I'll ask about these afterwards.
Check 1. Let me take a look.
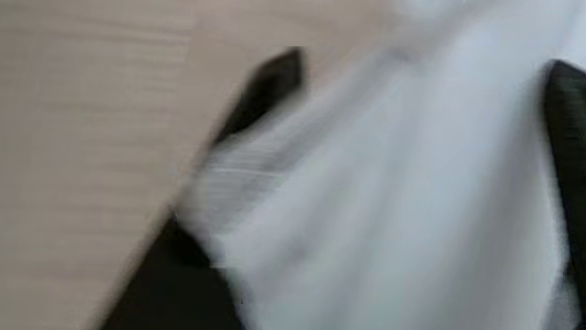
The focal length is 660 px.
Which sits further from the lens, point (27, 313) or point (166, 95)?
point (166, 95)
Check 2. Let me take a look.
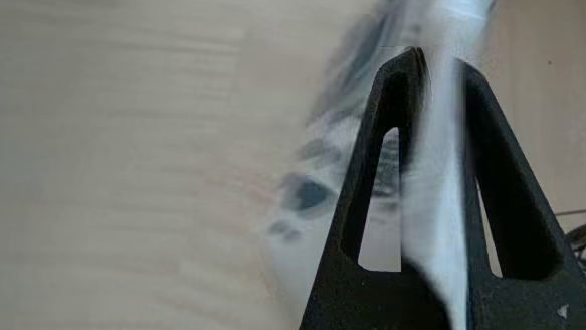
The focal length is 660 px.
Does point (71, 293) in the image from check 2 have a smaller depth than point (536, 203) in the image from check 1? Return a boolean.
false
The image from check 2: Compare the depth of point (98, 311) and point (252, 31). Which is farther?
point (252, 31)
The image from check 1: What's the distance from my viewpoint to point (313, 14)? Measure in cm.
32.9 cm
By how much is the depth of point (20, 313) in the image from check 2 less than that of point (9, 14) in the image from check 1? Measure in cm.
4.8 cm
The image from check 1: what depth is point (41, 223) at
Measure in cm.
24.8 cm
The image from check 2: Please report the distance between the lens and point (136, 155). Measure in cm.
28.7 cm
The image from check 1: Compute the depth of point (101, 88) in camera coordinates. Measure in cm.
28.4 cm
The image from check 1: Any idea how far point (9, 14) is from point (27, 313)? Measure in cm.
13.6 cm
